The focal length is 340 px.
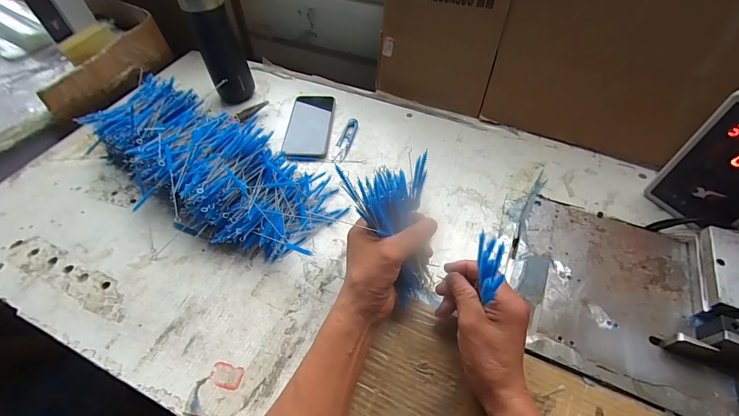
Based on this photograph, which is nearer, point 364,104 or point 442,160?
point 442,160

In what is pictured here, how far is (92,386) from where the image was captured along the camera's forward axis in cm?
79.4

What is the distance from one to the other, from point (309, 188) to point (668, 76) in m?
0.55

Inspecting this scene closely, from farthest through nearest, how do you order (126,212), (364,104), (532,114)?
(364,104) > (532,114) > (126,212)

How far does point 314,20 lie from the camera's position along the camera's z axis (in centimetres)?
78.4

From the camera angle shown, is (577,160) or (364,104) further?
(364,104)

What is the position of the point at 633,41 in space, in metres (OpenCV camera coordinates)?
(0.386, -0.244, 0.501)

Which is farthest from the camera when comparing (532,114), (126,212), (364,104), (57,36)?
(57,36)

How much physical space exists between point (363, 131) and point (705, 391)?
0.56 meters

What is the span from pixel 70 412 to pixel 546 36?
1.23 meters

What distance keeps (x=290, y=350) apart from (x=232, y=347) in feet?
0.22

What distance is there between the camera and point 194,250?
482 mm

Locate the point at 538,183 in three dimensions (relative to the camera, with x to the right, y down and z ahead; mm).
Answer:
(267, -38, 542)

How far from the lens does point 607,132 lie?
0.57 m

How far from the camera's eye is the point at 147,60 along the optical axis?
783 millimetres

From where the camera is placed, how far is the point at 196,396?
371 mm

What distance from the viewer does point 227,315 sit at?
42.4cm

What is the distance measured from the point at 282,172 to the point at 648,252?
514 millimetres

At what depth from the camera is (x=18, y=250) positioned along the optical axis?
491 millimetres

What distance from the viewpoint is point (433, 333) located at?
1.319 ft

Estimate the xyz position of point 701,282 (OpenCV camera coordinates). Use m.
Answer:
(0.393, 0.089, 0.405)

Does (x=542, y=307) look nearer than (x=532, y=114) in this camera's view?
Yes

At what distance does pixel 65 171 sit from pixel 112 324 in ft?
1.14
